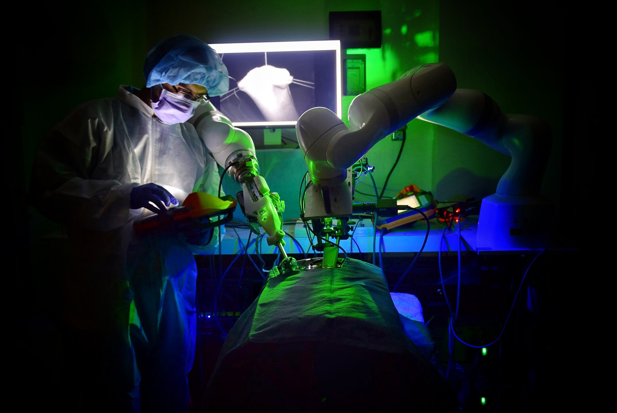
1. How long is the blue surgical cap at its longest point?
The length of the blue surgical cap is about 0.26 metres.
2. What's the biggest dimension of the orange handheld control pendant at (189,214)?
Tip to tip, the orange handheld control pendant at (189,214) measures about 0.31 metres.
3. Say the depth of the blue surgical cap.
The blue surgical cap sits 1.37 metres from the camera.
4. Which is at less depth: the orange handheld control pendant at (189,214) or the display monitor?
Depth-wise, of the orange handheld control pendant at (189,214) and the display monitor, the nearer is the orange handheld control pendant.
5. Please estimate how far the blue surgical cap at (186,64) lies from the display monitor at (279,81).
The display monitor at (279,81) lies at a distance from the blue surgical cap at (186,64) of about 0.55 metres.
